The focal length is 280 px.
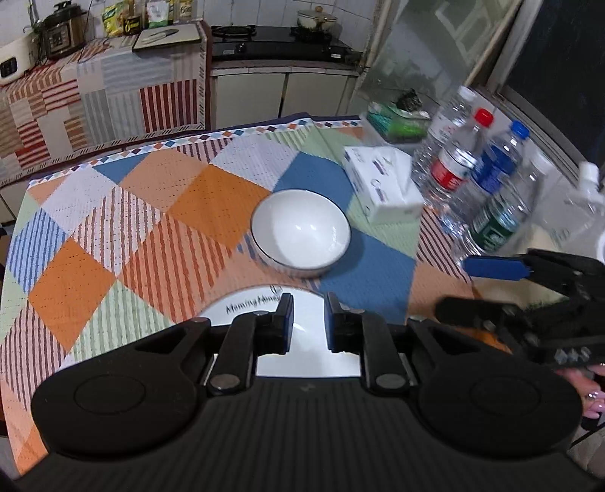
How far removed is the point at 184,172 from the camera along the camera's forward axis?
1.412 feet

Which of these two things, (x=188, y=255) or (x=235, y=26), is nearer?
(x=188, y=255)

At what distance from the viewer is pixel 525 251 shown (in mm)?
294

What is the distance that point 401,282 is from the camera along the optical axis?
0.38 m

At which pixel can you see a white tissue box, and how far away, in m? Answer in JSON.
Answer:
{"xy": [382, 186], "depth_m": 0.410}

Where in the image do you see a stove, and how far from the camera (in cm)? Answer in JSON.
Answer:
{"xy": [280, 42], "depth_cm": 108.2}

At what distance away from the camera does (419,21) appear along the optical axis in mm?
753

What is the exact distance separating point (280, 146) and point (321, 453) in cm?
51.5

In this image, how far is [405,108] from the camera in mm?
532

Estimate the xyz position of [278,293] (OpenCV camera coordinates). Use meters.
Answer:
(-0.029, 0.063, 0.291)

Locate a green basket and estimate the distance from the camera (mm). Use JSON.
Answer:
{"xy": [397, 121], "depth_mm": 459}

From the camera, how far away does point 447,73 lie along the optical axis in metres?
0.73

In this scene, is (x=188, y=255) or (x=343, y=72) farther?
(x=343, y=72)

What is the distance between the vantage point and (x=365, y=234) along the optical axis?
16.43 inches

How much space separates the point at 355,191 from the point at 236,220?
0.651ft

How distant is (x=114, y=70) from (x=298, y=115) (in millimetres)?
854

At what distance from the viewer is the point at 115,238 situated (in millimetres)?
336

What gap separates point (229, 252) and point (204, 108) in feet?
3.38

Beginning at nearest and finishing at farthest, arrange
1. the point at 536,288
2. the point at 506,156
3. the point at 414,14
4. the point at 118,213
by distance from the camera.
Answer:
the point at 536,288, the point at 506,156, the point at 118,213, the point at 414,14

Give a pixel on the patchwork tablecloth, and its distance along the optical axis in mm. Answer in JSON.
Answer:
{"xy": [151, 212], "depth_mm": 374}

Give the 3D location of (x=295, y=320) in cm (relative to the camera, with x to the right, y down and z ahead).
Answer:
(-1.1, 9.4, 29.3)
